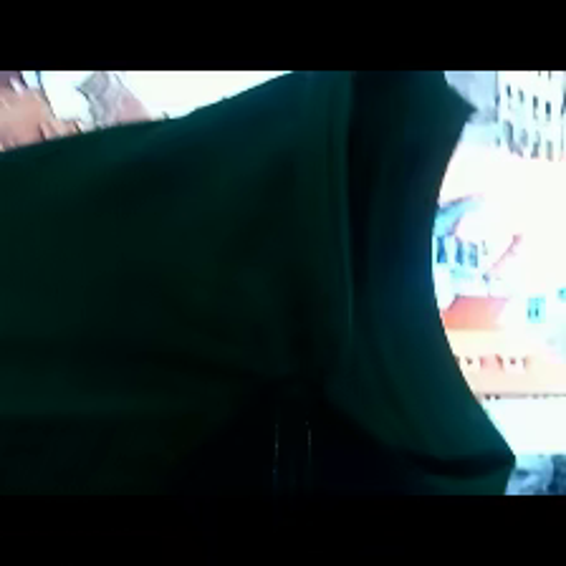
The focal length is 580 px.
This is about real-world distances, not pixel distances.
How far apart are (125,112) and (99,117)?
12 mm

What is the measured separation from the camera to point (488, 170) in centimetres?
23.3

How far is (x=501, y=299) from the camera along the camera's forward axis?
9.52 inches

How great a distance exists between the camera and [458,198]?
23.7 cm

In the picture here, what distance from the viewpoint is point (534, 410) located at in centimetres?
24.9

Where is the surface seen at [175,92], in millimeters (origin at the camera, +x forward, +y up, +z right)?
(248, 95, -30)

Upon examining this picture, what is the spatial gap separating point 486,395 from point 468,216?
0.078m

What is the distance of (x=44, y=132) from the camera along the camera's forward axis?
26.3 centimetres

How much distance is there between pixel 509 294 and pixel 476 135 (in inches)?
2.61

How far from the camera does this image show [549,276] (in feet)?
0.777

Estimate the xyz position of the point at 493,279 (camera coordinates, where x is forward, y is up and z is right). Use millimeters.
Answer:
(241, 15, 103)

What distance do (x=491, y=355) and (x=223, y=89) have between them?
16.0 centimetres

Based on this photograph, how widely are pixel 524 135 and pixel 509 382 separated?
102 millimetres

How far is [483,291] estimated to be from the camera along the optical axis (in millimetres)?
243

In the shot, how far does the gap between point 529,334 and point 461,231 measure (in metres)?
0.052

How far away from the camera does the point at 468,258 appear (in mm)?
241

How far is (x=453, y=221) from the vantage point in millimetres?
239

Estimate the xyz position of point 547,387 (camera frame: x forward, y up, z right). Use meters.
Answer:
(0.246, -0.031, 0.127)
